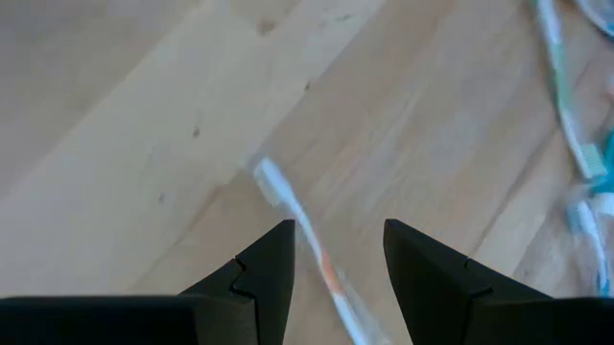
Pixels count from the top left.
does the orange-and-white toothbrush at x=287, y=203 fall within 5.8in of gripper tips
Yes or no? yes
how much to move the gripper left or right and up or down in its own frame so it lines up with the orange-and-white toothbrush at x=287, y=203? left: 1.0in, then down: 1.4in
